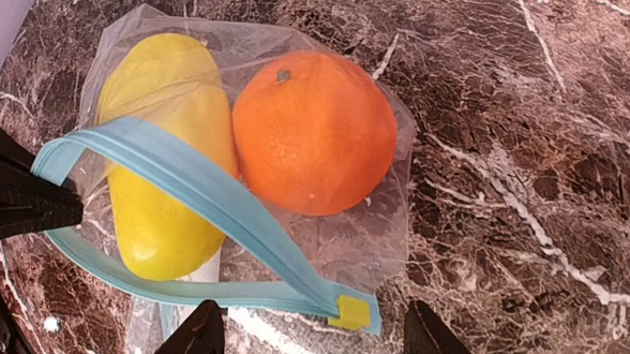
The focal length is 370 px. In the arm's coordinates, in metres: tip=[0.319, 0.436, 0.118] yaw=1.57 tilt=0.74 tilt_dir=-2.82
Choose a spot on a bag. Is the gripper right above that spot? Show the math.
Bag: at (328, 262)
Where the gripper would land: (368, 273)
Error right in the picture: about -0.022 m
Error up in the picture: about 0.007 m
Picture right, in the arm's axes = (cos(yaw), sin(yaw)) = (cos(1.57), sin(1.57)) = (0.001, 1.000)
Picture up, in the arm's axes = (-sin(yaw), cos(yaw)) = (-1.000, 0.001)
Move = error right * picture right + error up * picture up = -0.022 * (0.001, 1.000) + 0.007 * (-1.000, 0.001) = (-0.007, -0.022) m
New position = tip + move = (0.319, 0.436) + (-0.007, -0.022) = (0.312, 0.414) m
Distance to move = sqrt((-0.007)^2 + (-0.022)^2) = 0.023 m
Lined up (within 0.02 m)? 0.023 >= 0.02, so no
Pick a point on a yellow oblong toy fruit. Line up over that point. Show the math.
Yellow oblong toy fruit: at (166, 82)
Where the gripper would land: (368, 273)
Error right in the picture: about -0.071 m
Error up in the picture: about 0.087 m
Picture right, in the arm's axes = (cos(yaw), sin(yaw)) = (cos(1.57), sin(1.57)) = (0.001, 1.000)
Picture up, in the arm's axes = (-sin(yaw), cos(yaw)) = (-1.000, 0.001)
Move = error right * picture right + error up * picture up = -0.071 * (0.001, 1.000) + 0.087 * (-1.000, 0.001) = (-0.087, -0.071) m
New position = tip + move = (0.319, 0.436) + (-0.087, -0.071) = (0.232, 0.365) m
Distance to move = sqrt((-0.087)^2 + (-0.071)^2) = 0.112 m
Already lined up (within 0.02 m)? 0.112 >= 0.02, so no
